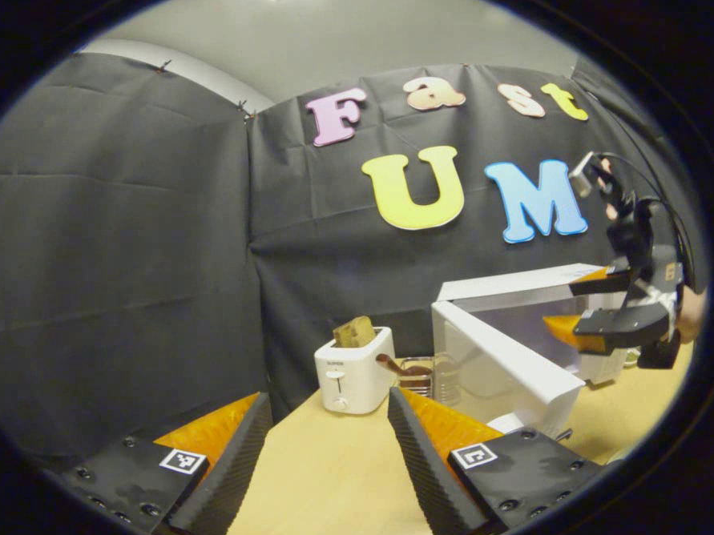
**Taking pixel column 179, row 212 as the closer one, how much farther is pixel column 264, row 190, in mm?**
311

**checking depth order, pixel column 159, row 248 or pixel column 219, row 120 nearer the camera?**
pixel column 159, row 248

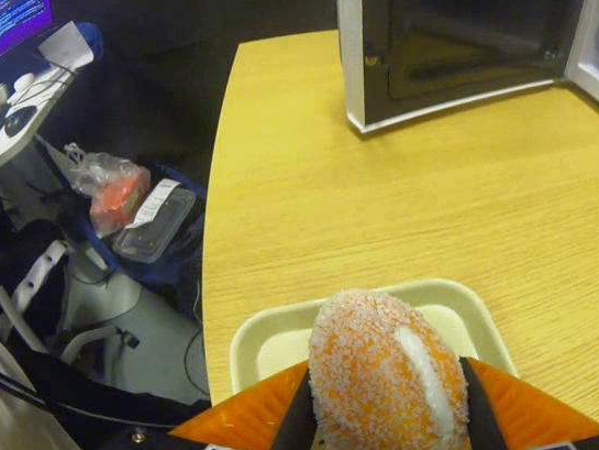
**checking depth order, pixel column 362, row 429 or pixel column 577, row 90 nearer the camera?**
pixel column 362, row 429

